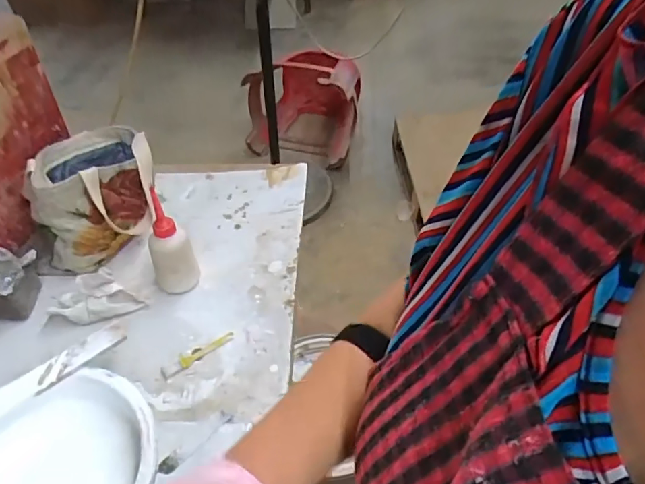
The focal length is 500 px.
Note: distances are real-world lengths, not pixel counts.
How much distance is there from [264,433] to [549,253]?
8.47 inches

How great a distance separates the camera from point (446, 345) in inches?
9.11

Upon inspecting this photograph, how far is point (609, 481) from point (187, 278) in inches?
24.52

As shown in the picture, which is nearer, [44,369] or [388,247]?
[44,369]

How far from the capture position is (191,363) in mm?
652

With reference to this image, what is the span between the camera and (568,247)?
0.622 feet

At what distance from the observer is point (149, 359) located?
2.118 feet

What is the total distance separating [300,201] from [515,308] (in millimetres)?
675

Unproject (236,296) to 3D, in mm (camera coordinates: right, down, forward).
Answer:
(-125, 79, 724)

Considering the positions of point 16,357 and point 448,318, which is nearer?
point 448,318

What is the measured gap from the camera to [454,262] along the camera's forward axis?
253mm

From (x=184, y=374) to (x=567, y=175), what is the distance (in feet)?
1.832

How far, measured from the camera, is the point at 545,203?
0.201 meters

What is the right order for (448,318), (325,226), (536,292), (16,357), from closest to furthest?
(536,292)
(448,318)
(16,357)
(325,226)

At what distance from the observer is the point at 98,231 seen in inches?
28.84

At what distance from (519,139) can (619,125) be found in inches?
1.76

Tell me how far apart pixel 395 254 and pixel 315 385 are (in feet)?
4.763

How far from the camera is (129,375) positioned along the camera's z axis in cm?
63.0

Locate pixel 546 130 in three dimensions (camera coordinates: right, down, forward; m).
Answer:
(0.096, -0.048, 0.213)

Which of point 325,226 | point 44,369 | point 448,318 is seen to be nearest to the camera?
point 448,318

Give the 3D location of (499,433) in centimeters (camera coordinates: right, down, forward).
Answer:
(6.4, 7.0, 18.1)

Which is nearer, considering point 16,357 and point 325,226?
point 16,357

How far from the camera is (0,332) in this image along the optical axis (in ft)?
2.283
